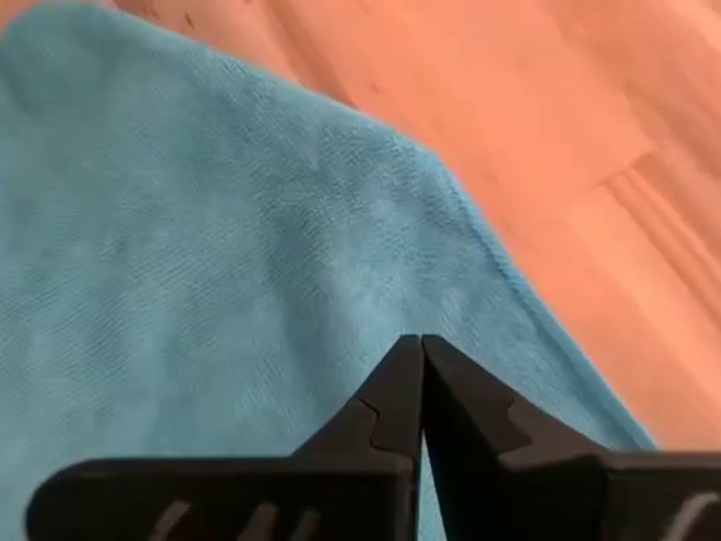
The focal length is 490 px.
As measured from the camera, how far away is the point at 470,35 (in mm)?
174

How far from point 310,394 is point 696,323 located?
0.118 m

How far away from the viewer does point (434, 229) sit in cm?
15.8

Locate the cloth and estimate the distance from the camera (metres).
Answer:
(159,257), 0.168 metres

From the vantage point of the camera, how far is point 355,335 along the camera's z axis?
0.152 meters

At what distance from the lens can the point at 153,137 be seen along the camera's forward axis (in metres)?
0.180

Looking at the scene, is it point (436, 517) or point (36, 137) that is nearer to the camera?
point (436, 517)

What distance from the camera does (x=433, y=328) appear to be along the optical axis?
150 mm

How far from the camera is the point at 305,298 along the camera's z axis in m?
0.158

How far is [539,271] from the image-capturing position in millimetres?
150

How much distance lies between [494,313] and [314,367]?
0.191 ft

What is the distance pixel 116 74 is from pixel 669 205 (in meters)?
0.204

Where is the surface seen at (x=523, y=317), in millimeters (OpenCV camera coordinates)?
(50, 15, 147)

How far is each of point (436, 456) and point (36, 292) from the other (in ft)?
0.504

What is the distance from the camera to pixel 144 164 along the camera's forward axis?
0.178m

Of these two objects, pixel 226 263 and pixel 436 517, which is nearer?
pixel 436 517

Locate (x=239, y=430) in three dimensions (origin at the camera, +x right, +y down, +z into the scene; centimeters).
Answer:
(-3.7, 4.9, 15.0)
